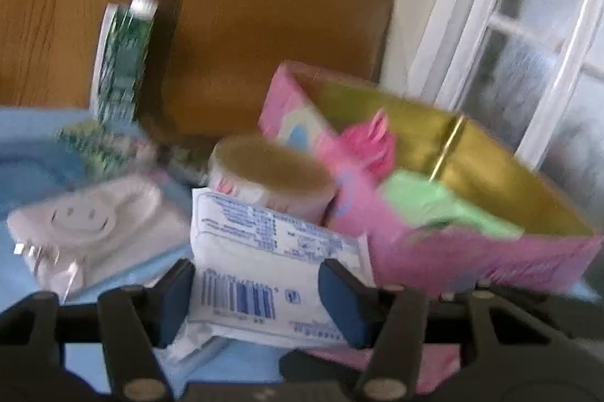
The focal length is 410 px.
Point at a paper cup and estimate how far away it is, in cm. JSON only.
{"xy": [270, 177], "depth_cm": 24.4}
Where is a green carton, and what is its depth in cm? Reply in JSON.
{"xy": [120, 67], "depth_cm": 37.3}
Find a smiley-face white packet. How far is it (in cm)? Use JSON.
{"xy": [90, 220], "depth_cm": 21.5}
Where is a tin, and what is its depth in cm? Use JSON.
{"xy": [471, 262], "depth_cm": 23.4}
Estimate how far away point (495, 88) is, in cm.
57.9
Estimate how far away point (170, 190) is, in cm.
29.6
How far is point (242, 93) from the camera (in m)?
0.501
